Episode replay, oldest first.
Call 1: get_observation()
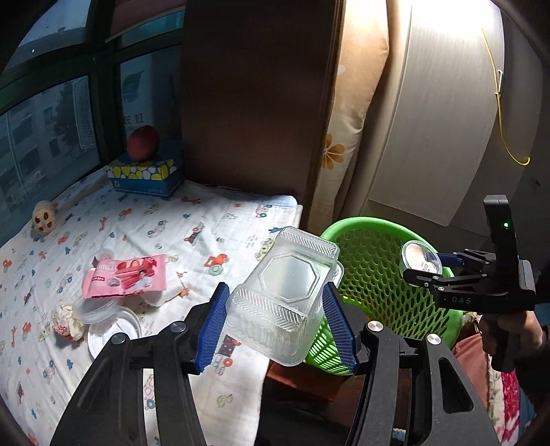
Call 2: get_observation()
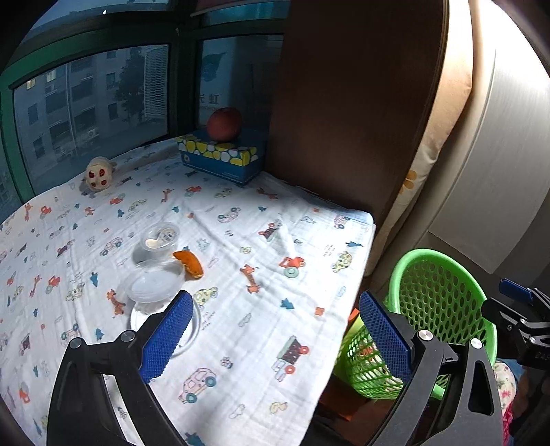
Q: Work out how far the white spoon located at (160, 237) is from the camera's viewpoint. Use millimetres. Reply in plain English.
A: It's 313 millimeters away.
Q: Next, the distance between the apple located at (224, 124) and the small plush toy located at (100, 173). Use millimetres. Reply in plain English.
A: Somewhere around 342 millimeters.
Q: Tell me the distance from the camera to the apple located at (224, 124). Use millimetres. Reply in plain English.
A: The camera is 419 millimeters from the apple located at (224, 124).
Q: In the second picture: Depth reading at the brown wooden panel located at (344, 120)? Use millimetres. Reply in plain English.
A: I'd say 346 millimeters.
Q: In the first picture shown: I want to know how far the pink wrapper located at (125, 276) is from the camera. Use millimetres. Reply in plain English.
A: It's 242 millimeters away.
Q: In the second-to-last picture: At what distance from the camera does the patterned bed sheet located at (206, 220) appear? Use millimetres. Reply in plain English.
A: It's roughly 398 millimeters from the lens.
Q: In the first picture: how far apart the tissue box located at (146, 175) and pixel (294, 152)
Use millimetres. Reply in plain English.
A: It comes to 331 millimeters.
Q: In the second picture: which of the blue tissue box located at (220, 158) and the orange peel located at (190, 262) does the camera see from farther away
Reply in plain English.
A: The blue tissue box, I'd say.
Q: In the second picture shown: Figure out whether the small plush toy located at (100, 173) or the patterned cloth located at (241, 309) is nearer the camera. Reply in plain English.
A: The patterned cloth is the nearer one.
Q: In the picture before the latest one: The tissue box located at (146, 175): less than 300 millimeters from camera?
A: nope
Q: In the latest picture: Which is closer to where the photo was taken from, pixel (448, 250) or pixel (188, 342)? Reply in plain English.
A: Pixel (188, 342) is closest.
